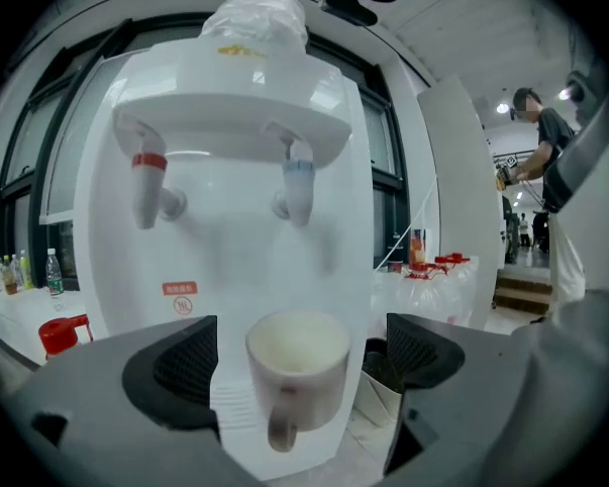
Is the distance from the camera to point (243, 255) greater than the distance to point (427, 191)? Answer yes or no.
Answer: No
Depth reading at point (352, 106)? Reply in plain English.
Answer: 13.7 cm, roughly.
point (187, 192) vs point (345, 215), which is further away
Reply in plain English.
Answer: That would be point (345, 215).
